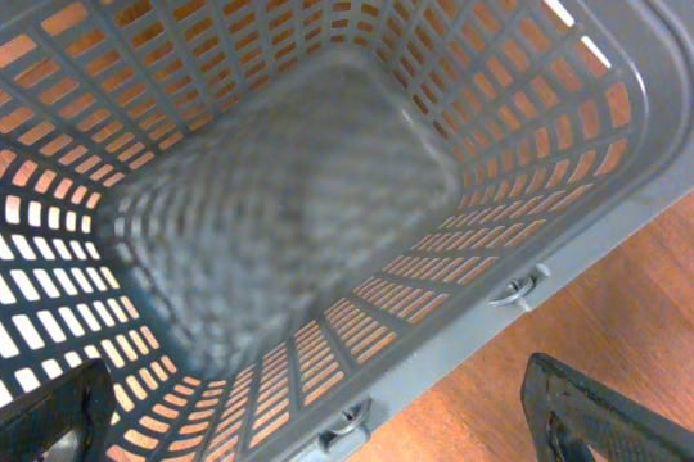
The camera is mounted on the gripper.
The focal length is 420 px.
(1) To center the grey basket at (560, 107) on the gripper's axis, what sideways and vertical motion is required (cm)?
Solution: right: 17.1 cm / up: 2.2 cm
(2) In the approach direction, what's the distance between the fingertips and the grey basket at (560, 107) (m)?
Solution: 0.235 m
